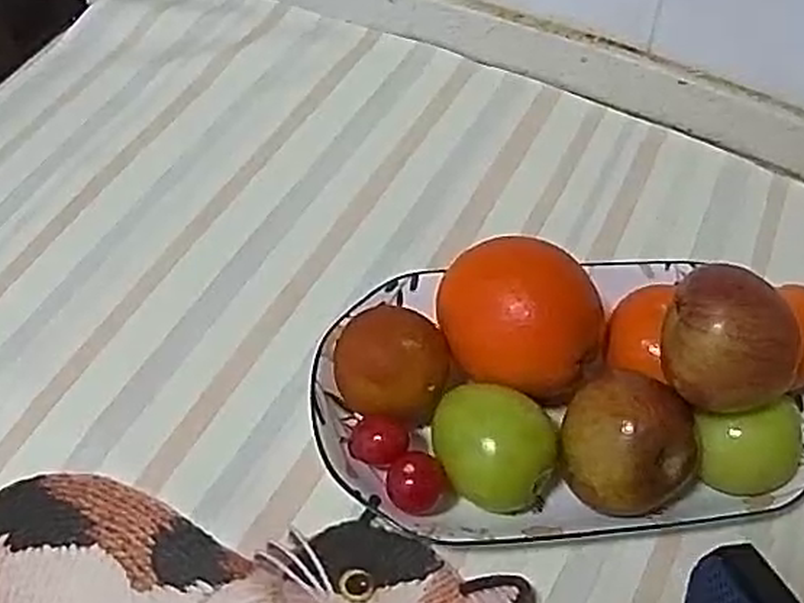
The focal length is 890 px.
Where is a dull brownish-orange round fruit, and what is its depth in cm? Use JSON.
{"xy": [388, 357], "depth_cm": 40.0}
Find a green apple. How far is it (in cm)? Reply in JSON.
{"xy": [494, 435], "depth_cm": 37.8}
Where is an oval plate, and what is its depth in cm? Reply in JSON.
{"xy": [558, 521], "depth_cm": 38.8}
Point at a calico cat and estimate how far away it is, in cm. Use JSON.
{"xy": [99, 599], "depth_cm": 39.0}
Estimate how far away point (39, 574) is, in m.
0.398
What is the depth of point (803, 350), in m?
0.386
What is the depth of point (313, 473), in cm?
43.1
